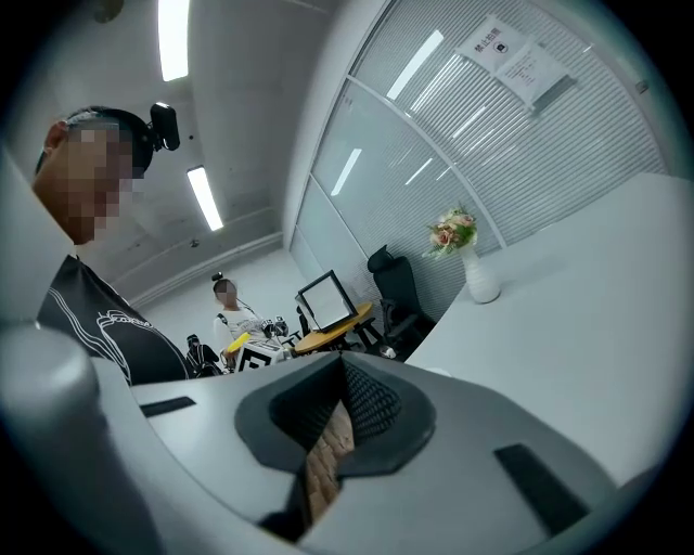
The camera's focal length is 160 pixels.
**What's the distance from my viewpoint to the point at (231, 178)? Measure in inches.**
95 in

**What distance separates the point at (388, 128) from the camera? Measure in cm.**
91 cm

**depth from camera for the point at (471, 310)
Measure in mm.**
469 mm

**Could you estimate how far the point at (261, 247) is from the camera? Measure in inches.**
149 in

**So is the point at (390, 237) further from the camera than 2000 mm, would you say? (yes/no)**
no

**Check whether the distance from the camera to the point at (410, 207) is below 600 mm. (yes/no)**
no

